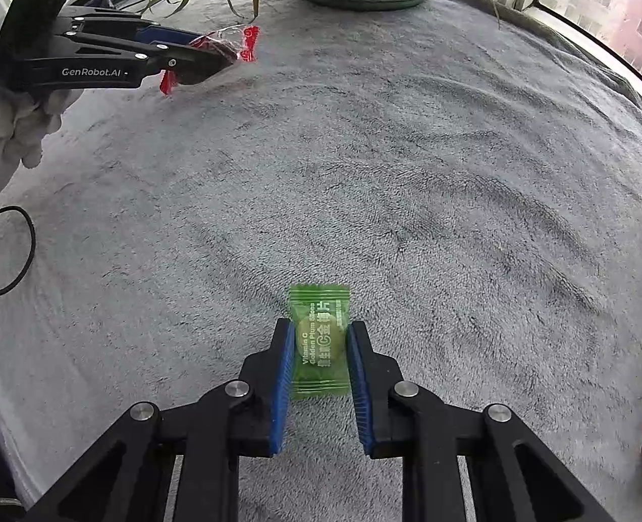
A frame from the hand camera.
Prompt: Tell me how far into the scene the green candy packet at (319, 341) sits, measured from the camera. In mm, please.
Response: The depth is 120 mm.

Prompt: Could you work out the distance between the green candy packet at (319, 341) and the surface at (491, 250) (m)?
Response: About 0.098 m, straight-line.

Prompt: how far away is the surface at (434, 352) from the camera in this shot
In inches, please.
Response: Close to 5.1 in.

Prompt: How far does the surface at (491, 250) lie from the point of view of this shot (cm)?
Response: About 14.3 cm from the camera.

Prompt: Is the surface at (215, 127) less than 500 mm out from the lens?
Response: yes

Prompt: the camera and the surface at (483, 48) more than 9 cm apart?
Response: yes

